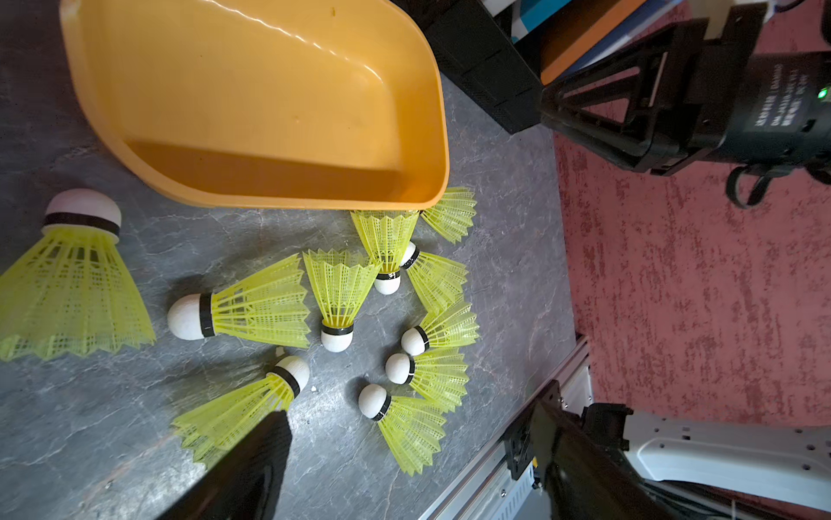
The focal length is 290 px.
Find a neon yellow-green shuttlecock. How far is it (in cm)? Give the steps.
Location: (448, 217)
Endpoints: (436, 231), (474, 195)
Apparent span = √((474 - 436)² + (231 - 195)²) = 52 px
Real span ≈ 5.7 cm
Distance = focal length · real span / apparent span = 290 · 5.7 / 52 = 31.8 cm
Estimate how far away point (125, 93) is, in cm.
17.5
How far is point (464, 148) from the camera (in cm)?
42.1
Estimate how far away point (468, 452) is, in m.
0.385
